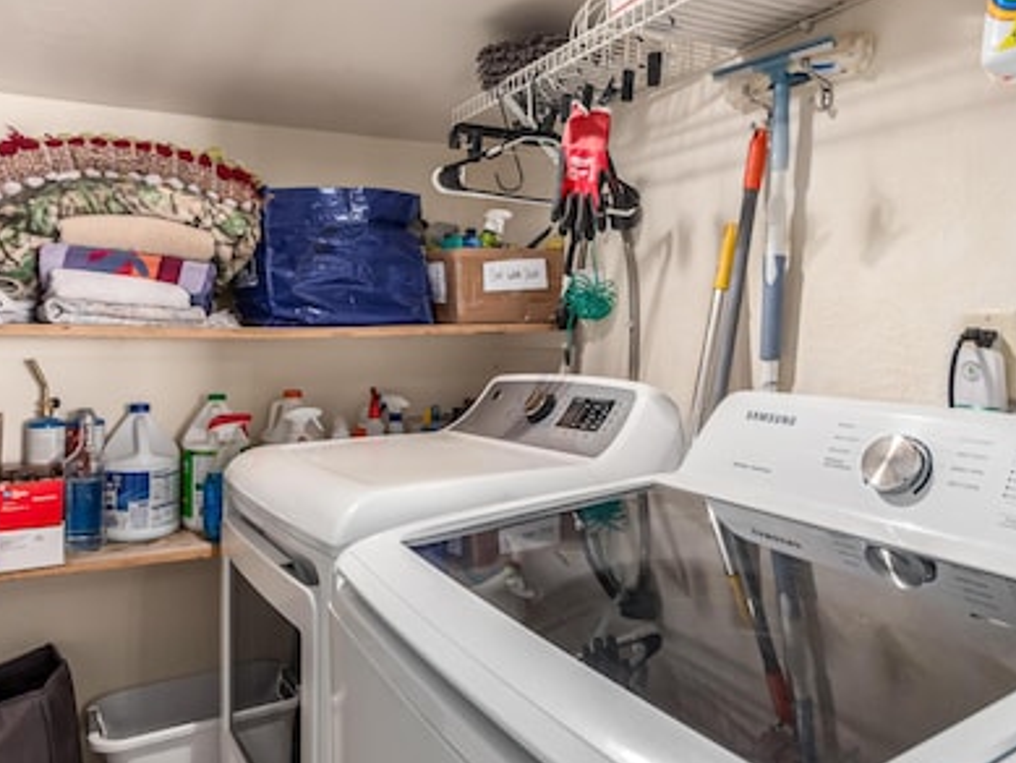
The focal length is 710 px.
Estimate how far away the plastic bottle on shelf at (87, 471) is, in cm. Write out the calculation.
Edges: (84, 409), (84, 550)
True size ≈ 35.5 cm
Apparent size = 550 - 409 = 141 px
Depth = focal length * true size / apparent size = 710 * 35.5 / 141 = 178.8 cm
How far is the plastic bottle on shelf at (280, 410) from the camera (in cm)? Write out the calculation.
Edges: (297, 388), (263, 441)
True size ≈ 18.8 cm
Apparent size = sqrt((297 - 263)^2 + (441 - 388)^2) = 63 px
Depth = focal length * true size / apparent size = 710 * 18.8 / 63 = 211.9 cm
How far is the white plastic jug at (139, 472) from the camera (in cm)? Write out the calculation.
Edges: (139, 401), (139, 543)
True size ≈ 36.7 cm
Apparent size = 543 - 401 = 142 px
Depth = focal length * true size / apparent size = 710 * 36.7 / 142 = 183.5 cm
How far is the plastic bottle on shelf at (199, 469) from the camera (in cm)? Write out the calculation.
Edges: (213, 391), (183, 528)
True size ≈ 38.0 cm
Apparent size = sqrt((213 - 183)^2 + (528 - 391)^2) = 140 px
Depth = focal length * true size / apparent size = 710 * 38.0 / 140 = 192.7 cm
